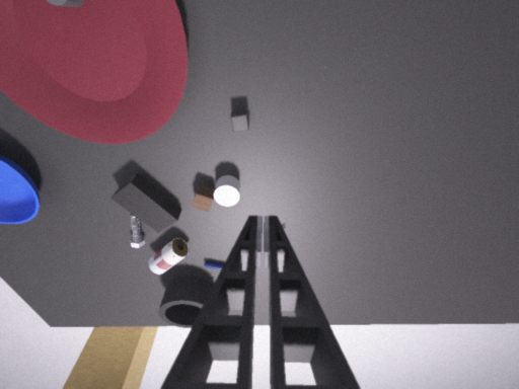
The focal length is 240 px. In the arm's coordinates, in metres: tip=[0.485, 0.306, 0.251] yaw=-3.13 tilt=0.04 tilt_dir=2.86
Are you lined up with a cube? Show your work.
Cube: pixel (239, 121)
Spot straight below the gripper: (257, 100)
Offset right in the image ~ -0.019 m
Offset up in the image ~ -0.017 m
Image right, in the arm's axes = (cos(yaw), sin(yaw)) = (cos(-3.13), sin(-3.13)) = (-1.000, -0.012)
Image up, in the arm's axes = (-sin(yaw), cos(yaw)) = (0.012, -1.000)
Move = offset right * image right + offset up * image up = -0.019 * (-1.000, -0.012) + (-0.017) * (0.012, -1.000) = (0.019, 0.017) m
Goal = tip + move = (0.485, 0.306) + (0.019, 0.017) = (0.504, 0.323) m
Distance to move = sqrt(0.019**2 + 0.017**2) = 0.025 m
Lined up (within 0.02 m)? 0.025 >= 0.02, so no
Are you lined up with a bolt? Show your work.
Bolt: pixel (137, 232)
Spot straight below the gripper: (257, 100)
Offset right in the image ~ -0.180 m
Offset up in the image ~ -0.186 m
Image right, in the arm's axes = (cos(yaw), sin(yaw)) = (cos(-3.13), sin(-3.13)) = (-1.000, -0.012)
Image up, in the arm's axes = (-sin(yaw), cos(yaw)) = (0.012, -1.000)
Move = offset right * image right + offset up * image up = -0.180 * (-1.000, -0.012) + (-0.186) * (0.012, -1.000) = (0.178, 0.188) m
Goal = tip + move = (0.485, 0.306) + (0.178, 0.188) = (0.663, 0.494) m
Distance to move = sqrt(0.178**2 + 0.188**2) = 0.259 m
Lined up (within 0.02 m)? 0.259 >= 0.02, so no
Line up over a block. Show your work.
Block: pixel (204, 198)
Spot straight below the gripper: (257, 100)
Offset right in the image ~ -0.070 m
Offset up in the image ~ -0.115 m
Image right, in the arm's axes = (cos(yaw), sin(yaw)) = (cos(-3.13), sin(-3.13)) = (-1.000, -0.012)
Image up, in the arm's axes = (-sin(yaw), cos(yaw)) = (0.012, -1.000)
Move = offset right * image right + offset up * image up = -0.070 * (-1.000, -0.012) + (-0.115) * (0.012, -1.000) = (0.069, 0.116) m
Goal = tip + move = (0.485, 0.306) + (0.069, 0.116) = (0.554, 0.422) m
Distance to move = sqrt(0.069**2 + 0.116**2) = 0.135 m
Lined up before the move (within 0.02 m)? 0.135 >= 0.02, so no
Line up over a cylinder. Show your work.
Cylinder: pixel (227, 190)
Spot straight below the gripper: (257, 100)
Offset right in the image ~ -0.039 m
Offset up in the image ~ -0.104 m
Image right, in the arm's axes = (cos(yaw), sin(yaw)) = (cos(-3.13), sin(-3.13)) = (-1.000, -0.012)
Image up, in the arm's axes = (-sin(yaw), cos(yaw)) = (0.012, -1.000)
Move = offset right * image right + offset up * image up = -0.039 * (-1.000, -0.012) + (-0.104) * (0.012, -1.000) = (0.038, 0.104) m
Goal = tip + move = (0.485, 0.306) + (0.038, 0.104) = (0.523, 0.410) m
Distance to move = sqrt(0.038**2 + 0.104**2) = 0.111 m
Lined up before the move (within 0.02 m)? 0.111 >= 0.02, so no
